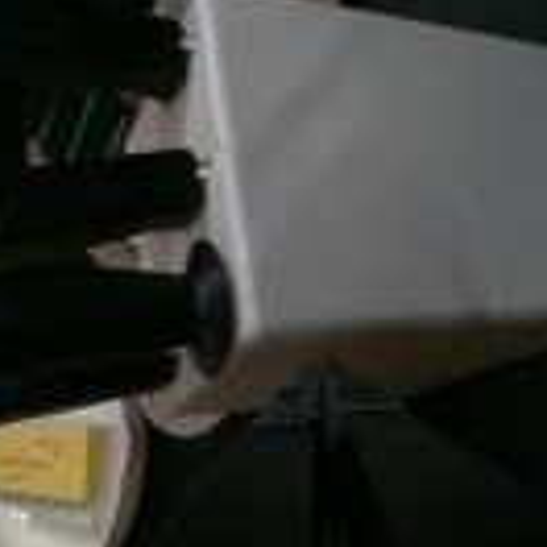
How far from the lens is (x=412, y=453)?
9.9cm

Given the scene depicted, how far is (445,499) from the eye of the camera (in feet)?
0.285

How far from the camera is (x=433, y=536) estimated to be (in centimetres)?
8.0

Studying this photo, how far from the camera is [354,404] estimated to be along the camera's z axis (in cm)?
11.6

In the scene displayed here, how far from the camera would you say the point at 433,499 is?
0.286 ft

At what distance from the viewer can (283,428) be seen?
0.108 m

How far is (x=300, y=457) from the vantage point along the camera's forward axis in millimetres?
100

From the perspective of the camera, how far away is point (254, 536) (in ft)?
0.267

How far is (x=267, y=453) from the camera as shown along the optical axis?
0.101 m
